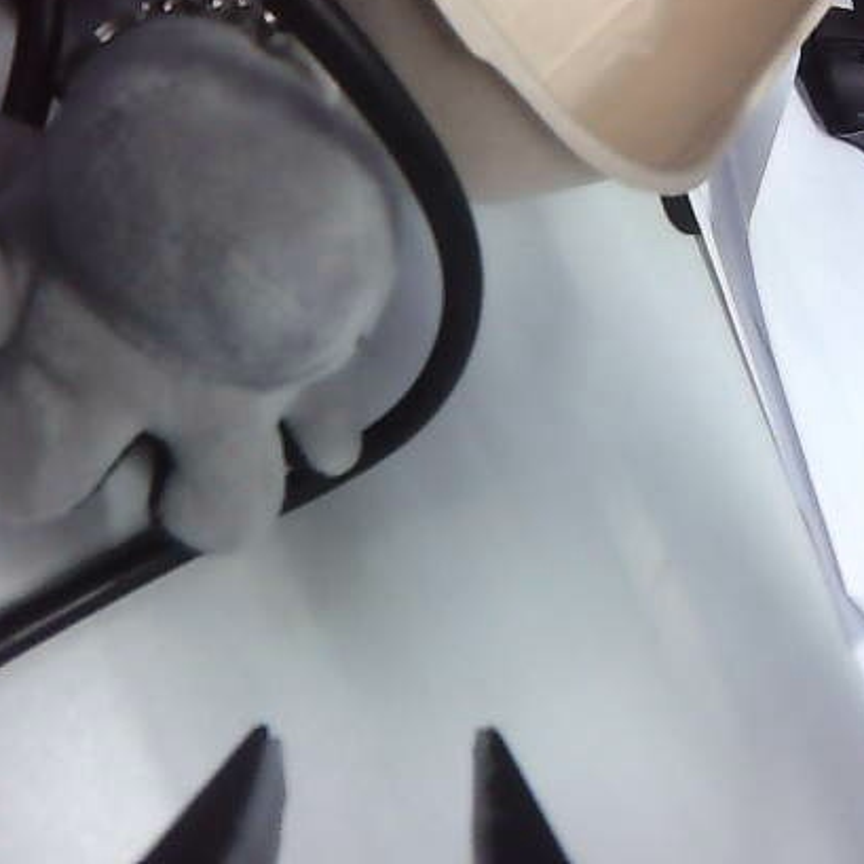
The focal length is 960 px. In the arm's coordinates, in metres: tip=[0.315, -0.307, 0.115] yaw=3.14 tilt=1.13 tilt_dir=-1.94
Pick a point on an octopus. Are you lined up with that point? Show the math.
Octopus: at (178, 273)
Spot straight below the gripper: (72, 796)
Offset right in the picture ≈ -0.021 m, after correcting for the viewing angle (in raw pixels, the point is right of the landing spot)
Offset up in the picture ≈ 0.058 m
Picture right, in the arm's axes = (cos(yaw), sin(yaw)) = (cos(3.14), sin(3.14)) = (-1.000, 0.002)
Picture up, in the arm's axes = (-sin(yaw), cos(yaw)) = (-0.002, -1.000)
Move = offset right × picture right + offset up × picture up = -0.021 × (-1.000, 0.002) + 0.058 × (-0.002, -1.000) = (0.021, -0.058) m
New position = tip + move = (0.315, -0.307) + (0.021, -0.058) = (0.336, -0.365) m
Distance to move = √(0.021² + (-0.058)²) = 0.062 m
Lined up (within 0.02 m)? 0.062 ≥ 0.02, so no
